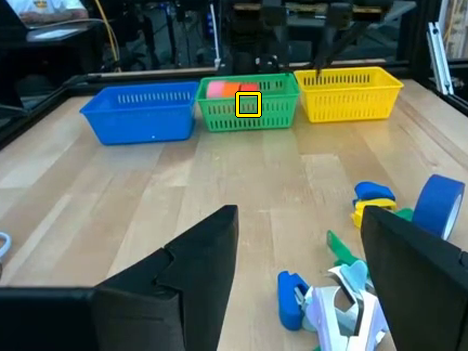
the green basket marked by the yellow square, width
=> Roughly 14.0 centimeters.
